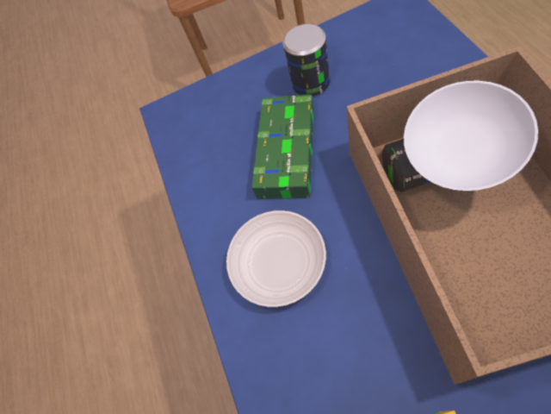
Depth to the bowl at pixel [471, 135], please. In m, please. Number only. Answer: 0.557
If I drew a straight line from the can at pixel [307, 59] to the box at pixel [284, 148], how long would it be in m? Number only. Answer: 0.157
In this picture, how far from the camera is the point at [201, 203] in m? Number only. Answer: 0.704
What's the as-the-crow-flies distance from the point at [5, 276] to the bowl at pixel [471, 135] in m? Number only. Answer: 1.614
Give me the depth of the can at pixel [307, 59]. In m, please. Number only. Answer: 0.681
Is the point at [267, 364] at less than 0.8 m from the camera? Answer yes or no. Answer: yes
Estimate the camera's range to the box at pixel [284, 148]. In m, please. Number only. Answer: 0.673
